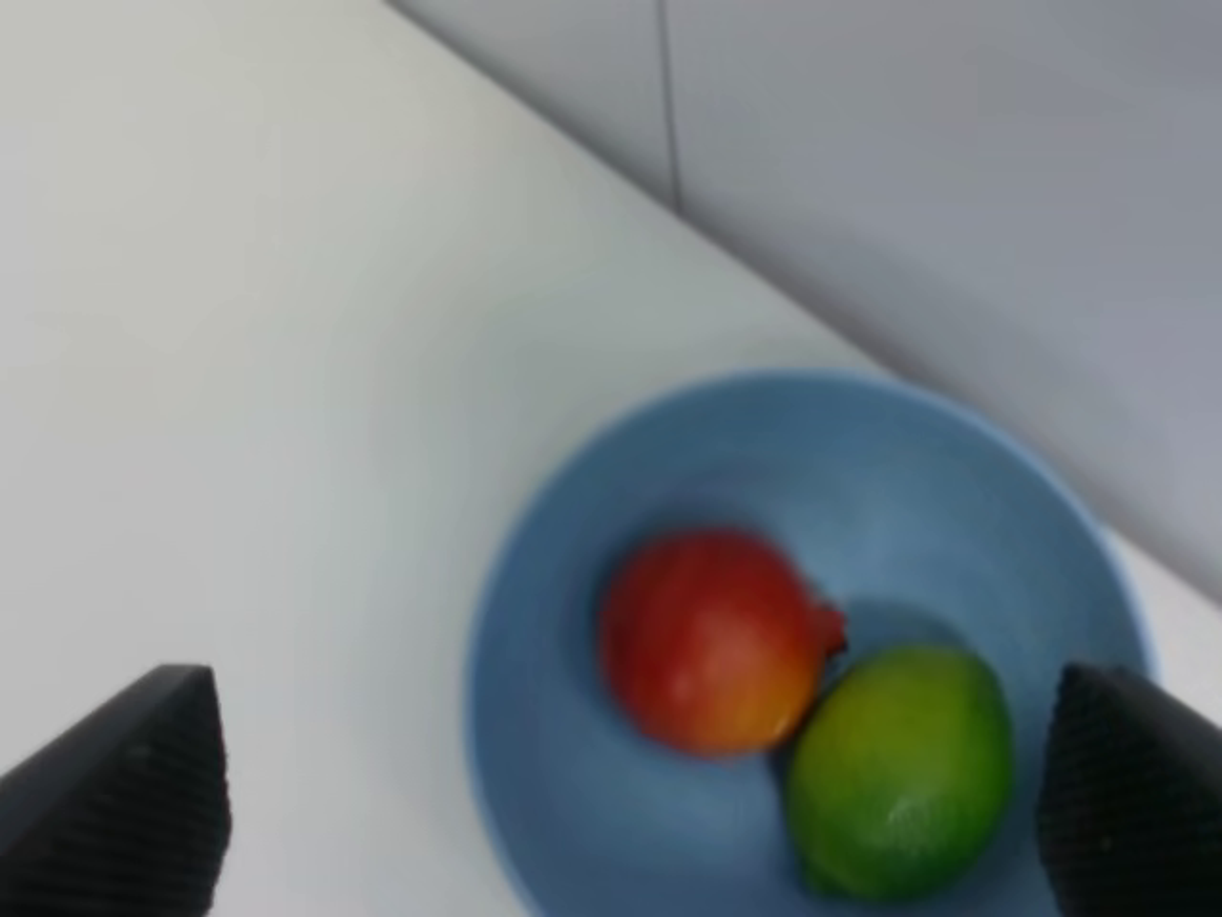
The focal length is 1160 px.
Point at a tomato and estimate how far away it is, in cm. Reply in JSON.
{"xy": [711, 640], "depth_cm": 37.4}
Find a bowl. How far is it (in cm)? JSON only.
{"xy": [573, 631], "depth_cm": 41.6}
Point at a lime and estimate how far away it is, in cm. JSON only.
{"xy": [896, 768], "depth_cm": 35.6}
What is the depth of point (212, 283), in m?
0.538
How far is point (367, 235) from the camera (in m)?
0.537
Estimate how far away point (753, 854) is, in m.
0.388
